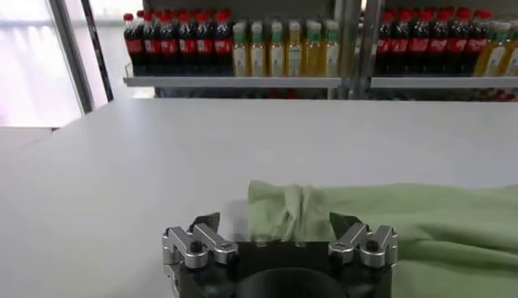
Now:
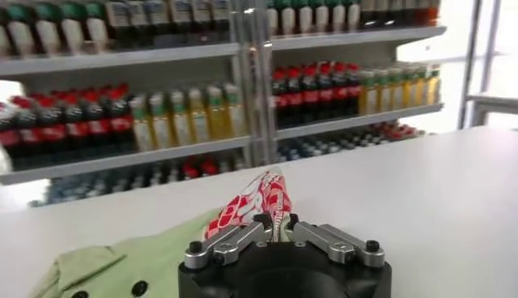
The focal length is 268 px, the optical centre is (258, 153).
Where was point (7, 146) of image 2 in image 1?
[132, 53]
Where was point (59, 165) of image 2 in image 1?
[168, 76]
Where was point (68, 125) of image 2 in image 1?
[180, 41]
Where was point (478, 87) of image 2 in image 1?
out of view
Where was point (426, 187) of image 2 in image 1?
out of view
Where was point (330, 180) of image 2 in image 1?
[429, 123]
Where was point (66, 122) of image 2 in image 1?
[179, 38]
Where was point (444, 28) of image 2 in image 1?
out of view
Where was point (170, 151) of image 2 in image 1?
[261, 80]
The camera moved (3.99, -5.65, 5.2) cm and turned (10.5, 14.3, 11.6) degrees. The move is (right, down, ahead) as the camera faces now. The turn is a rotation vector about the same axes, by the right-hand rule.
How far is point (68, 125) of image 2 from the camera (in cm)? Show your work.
Same point in image 1: (180, 41)
Lens distortion: small
With the camera's turn undone = (180, 41) rotated by (-10.5, -14.3, -11.6) degrees = (89, 111)
Parallax in x = 89 - 68 = 21 px
Pixels from centre = 89 - 258 = -169 px
Depth = (focal length × move right - pixels from centre × move ahead) / parallax = (268 × 3.99 - (-169) × 5.2) / 21 = (1069.32 - (-878.8)) / 21 = 1948.12 / 21 = 92.8 cm
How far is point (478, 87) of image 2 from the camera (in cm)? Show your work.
Same point in image 1: out of view, so can't triangulate
Depth ≈ 210.4 cm
